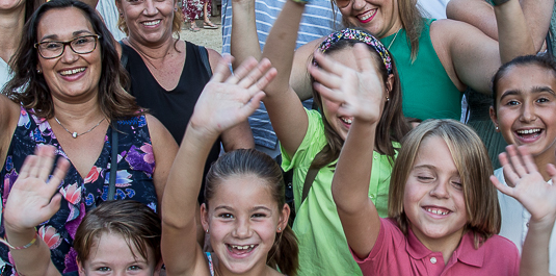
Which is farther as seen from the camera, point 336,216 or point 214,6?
point 214,6

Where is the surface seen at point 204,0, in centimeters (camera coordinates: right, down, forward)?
(-125, -235, 1129)

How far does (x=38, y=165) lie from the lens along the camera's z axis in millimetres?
1889

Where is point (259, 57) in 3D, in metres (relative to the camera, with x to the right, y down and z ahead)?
(-0.06, -0.29, 2.37)

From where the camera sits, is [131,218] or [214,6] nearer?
[131,218]

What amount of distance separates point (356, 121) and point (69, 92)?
3.23ft

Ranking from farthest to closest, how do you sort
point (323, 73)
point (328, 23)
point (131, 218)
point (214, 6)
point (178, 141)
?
point (214, 6) → point (328, 23) → point (178, 141) → point (131, 218) → point (323, 73)

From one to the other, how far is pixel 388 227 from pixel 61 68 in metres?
1.15

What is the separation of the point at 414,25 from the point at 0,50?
1515 mm

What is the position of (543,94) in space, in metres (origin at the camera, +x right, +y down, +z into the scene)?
(0.86, -0.14, 2.05)

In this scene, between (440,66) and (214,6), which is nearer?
(440,66)

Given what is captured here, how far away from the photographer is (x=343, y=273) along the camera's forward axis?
6.86 ft

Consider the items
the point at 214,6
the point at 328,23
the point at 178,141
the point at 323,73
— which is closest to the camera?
the point at 323,73

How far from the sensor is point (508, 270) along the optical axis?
1.88 m

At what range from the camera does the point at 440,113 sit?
237 centimetres

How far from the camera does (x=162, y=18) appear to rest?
2.55 m

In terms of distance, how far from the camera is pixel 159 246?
7.10ft

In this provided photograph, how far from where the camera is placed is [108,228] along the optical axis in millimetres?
2069

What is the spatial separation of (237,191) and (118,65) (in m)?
0.64

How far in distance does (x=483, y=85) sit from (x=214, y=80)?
3.55 feet

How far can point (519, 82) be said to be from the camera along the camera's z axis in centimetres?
207

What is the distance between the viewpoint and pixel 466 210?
6.19 feet

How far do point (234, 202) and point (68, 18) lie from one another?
2.74ft
